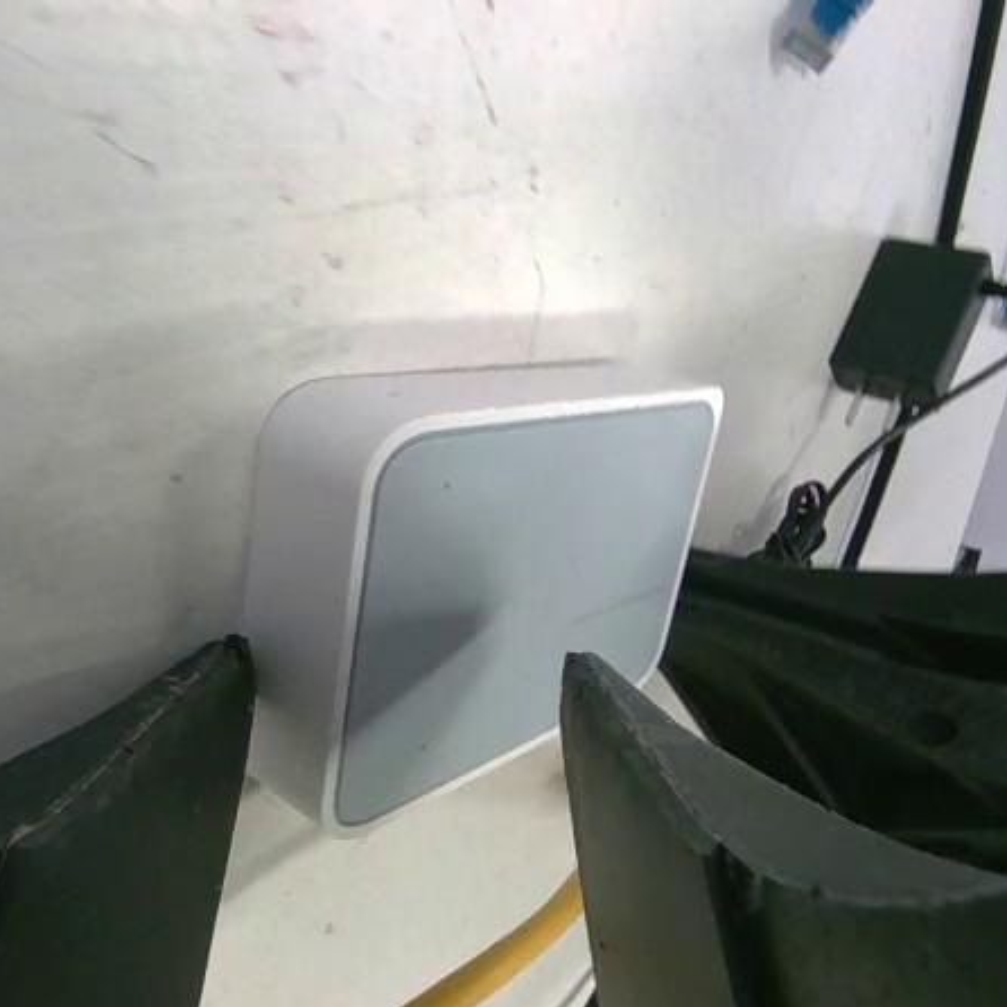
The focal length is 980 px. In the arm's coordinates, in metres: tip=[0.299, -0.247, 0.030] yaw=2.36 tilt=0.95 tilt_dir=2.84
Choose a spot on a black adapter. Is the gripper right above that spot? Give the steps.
Black adapter: pixel (929, 283)
Going straight down, the gripper lands at: (401, 665)
Gap right in the image ≈ 0.249 m
Gap up in the image ≈ 0.013 m
Image right, in the arm's axes = (cos(yaw), sin(yaw)) = (cos(2.36), sin(2.36)) = (-0.710, 0.704)
Image up, in the arm's axes = (-sin(yaw), cos(yaw)) = (-0.704, -0.710)
Move = gap right × image right + gap up × image up = 0.249 × (-0.710, 0.704) + 0.013 × (-0.704, -0.710) = (-0.186, 0.166) m
New position = tip + move = (0.299, -0.247) + (-0.186, 0.166) = (0.113, -0.081) m
Distance to move = √((-0.186)² + 0.166²) = 0.249 m
Lined up (within 0.02 m)? 0.249 ≥ 0.02, so no
